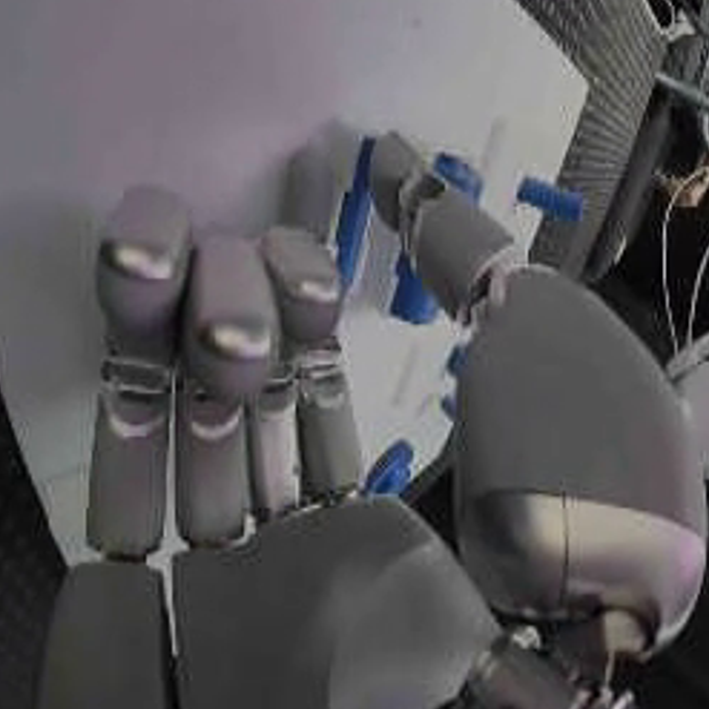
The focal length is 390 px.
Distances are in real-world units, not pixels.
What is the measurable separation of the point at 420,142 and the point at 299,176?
6.2 centimetres

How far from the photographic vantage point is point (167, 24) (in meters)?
0.072

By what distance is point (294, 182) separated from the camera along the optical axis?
12.4 centimetres

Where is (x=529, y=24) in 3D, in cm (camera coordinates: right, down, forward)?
(9.6, -14.0, 16.2)

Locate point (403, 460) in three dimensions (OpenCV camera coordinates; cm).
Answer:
(4.2, 7.5, 33.5)

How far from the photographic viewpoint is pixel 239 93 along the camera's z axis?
95 millimetres

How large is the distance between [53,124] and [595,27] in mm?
353

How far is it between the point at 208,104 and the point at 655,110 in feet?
5.091

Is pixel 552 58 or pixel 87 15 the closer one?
pixel 87 15

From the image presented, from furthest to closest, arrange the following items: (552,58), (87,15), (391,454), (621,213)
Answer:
1. (621,213)
2. (391,454)
3. (552,58)
4. (87,15)

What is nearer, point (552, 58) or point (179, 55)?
point (179, 55)

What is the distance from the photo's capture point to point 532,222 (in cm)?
30.7

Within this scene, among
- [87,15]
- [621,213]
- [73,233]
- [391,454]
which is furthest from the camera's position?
[621,213]

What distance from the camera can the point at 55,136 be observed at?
0.225 feet

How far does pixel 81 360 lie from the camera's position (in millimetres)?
104

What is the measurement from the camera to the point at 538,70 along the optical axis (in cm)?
19.0

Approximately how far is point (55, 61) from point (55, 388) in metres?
0.078

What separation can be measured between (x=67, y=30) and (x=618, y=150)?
0.633m

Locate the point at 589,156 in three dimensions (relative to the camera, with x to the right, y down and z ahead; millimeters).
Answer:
(264, -169, 355)

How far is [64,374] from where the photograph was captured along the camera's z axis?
0.101m

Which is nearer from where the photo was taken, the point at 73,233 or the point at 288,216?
the point at 73,233

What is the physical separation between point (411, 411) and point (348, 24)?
0.845ft

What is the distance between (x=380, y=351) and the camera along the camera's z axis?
23.0 cm
